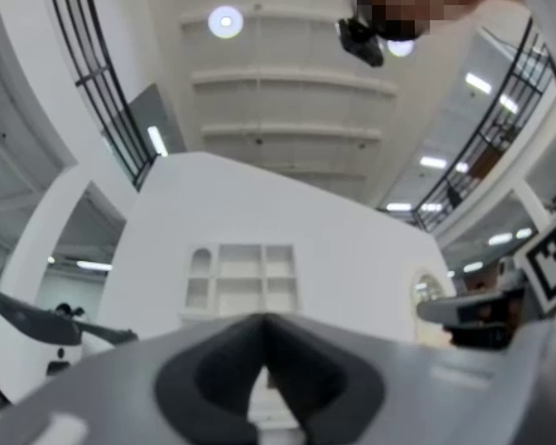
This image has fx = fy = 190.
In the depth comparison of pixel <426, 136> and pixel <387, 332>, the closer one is pixel <387, 332>.
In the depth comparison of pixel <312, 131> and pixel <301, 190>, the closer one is pixel <301, 190>.
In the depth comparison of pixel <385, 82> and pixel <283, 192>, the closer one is pixel <283, 192>.
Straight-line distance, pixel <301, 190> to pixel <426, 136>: 4.77 m.
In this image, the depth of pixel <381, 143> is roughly 5.66 m.
